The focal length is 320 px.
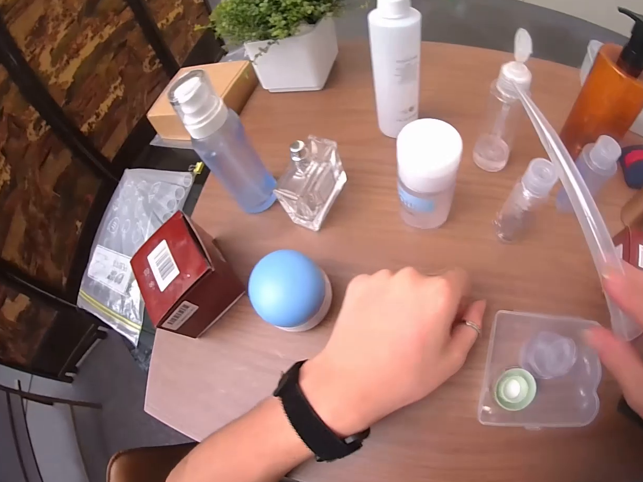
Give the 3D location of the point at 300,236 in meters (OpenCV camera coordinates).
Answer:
(-0.021, -0.004, 0.321)

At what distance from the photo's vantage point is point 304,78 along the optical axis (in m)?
0.368

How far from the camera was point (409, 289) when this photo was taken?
0.607 ft

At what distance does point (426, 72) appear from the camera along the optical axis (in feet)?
1.151

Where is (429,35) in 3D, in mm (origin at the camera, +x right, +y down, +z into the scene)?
(583, -1241, 1566)

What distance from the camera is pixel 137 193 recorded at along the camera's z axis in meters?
0.395

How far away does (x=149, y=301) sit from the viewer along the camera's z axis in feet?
0.830

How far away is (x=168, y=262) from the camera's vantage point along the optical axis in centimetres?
25.8

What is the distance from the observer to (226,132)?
0.254 m

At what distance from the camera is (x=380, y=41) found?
23.8 cm

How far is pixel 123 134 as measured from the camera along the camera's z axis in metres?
0.954

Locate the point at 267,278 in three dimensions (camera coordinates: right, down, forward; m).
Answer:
(-0.043, 0.029, 0.251)
